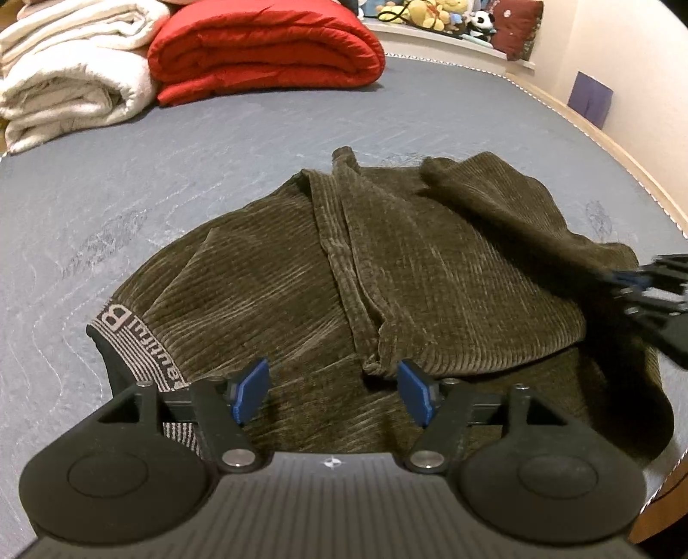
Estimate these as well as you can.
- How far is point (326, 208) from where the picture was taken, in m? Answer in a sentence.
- The distance between the lens and point (326, 208) is 0.345 meters.
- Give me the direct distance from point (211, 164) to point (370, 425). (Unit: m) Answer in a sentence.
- Point (211, 164) and point (370, 425) are 0.451 meters apart.
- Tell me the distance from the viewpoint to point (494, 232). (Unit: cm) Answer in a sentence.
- In this image, the depth of point (494, 232) is roughly 29.1 centimeters.
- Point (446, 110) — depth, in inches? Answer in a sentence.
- Point (446, 110) has a depth from the camera of 27.6 inches.
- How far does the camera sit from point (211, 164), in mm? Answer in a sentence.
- Relative to the camera, point (211, 164) sits at a depth of 463 millimeters.
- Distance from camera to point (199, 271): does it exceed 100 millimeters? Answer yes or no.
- yes
